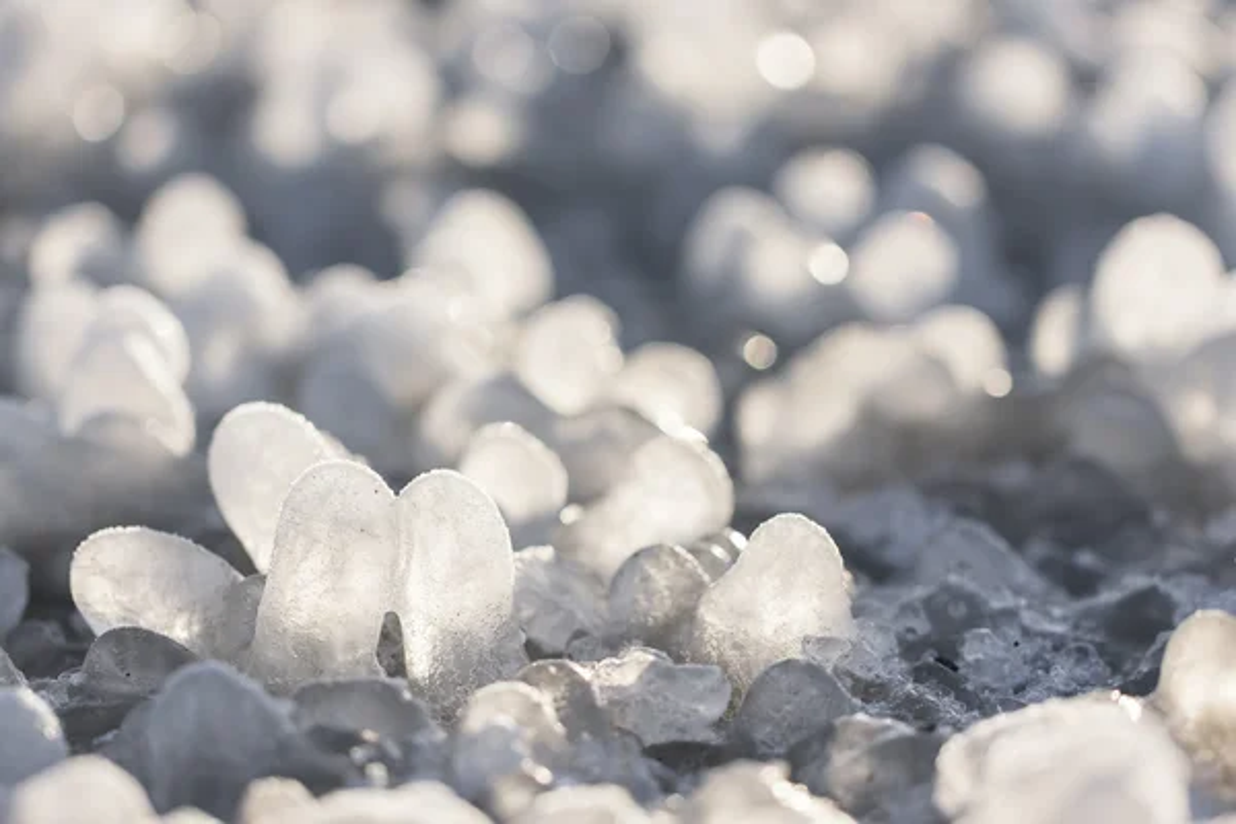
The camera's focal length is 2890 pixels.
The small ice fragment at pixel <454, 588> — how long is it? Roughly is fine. 3 cm
